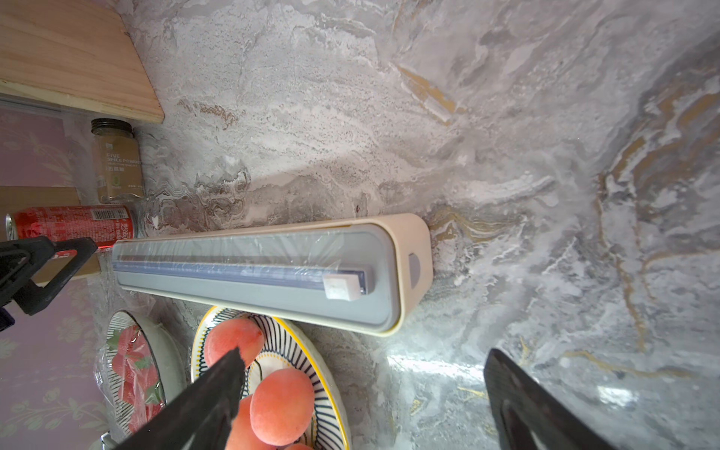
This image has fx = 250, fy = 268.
Where is the spice jar vertically relative to where my hand is pointing, in the wrist camera image in metres?
Answer:
up: 0.011 meters
The striped plate @ (288, 350) is on the left or the right of the end effector?
Answer:
left
Lateral offset direction of the spice jar relative to the TCP: left or right?
Answer:
left
